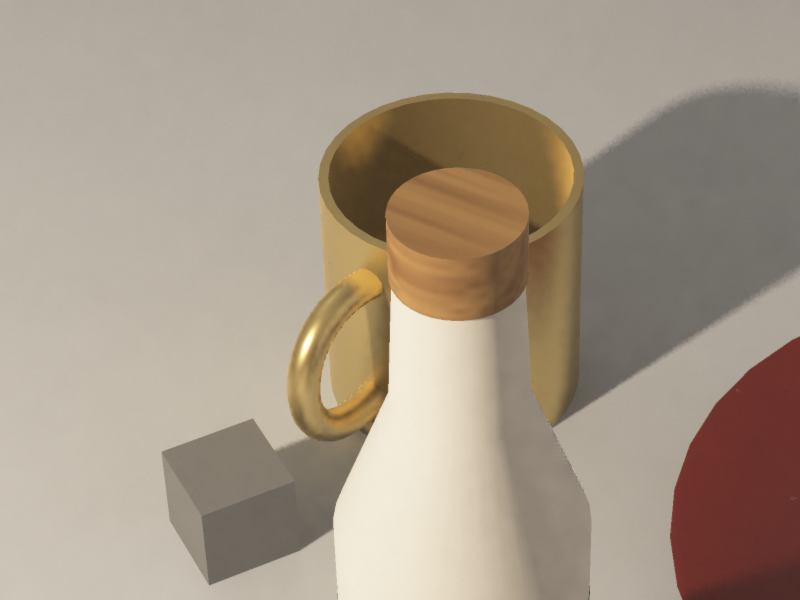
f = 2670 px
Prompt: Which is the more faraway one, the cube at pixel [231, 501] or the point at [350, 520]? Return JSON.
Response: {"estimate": "cube at pixel [231, 501]"}

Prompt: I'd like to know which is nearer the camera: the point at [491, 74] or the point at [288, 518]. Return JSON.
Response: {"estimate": "point at [288, 518]"}

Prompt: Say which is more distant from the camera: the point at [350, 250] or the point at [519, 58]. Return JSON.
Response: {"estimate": "point at [519, 58]"}

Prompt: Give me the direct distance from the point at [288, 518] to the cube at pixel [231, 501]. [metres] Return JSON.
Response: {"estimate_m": 0.022}

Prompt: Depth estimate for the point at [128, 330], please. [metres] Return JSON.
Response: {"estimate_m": 0.878}

